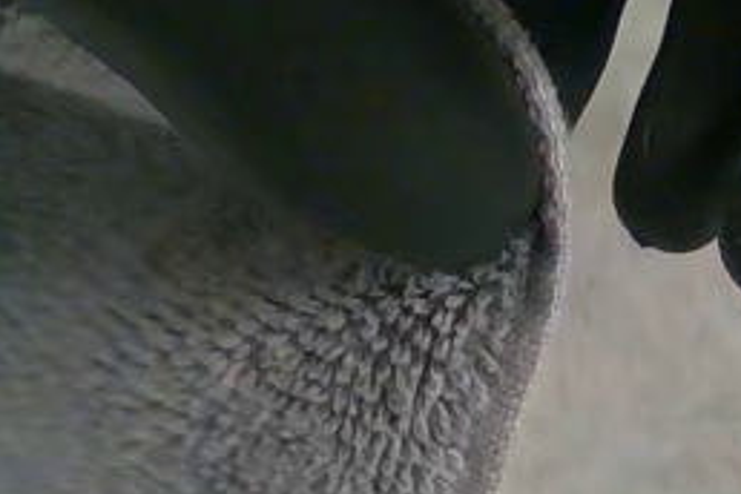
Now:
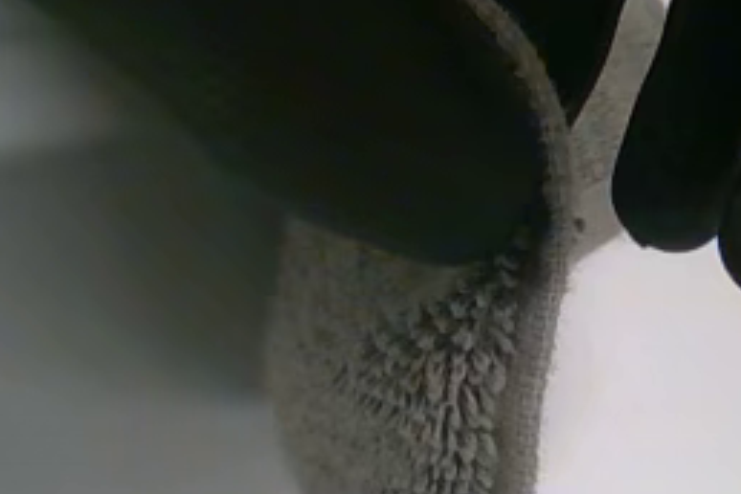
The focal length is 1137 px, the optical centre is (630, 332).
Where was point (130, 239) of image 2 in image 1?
out of view
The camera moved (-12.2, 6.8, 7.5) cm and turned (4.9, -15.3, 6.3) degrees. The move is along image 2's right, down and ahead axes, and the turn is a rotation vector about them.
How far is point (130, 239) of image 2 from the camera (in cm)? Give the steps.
Match in image 1: out of view, so can't triangulate
Estimated depth ≈ 21.6 cm
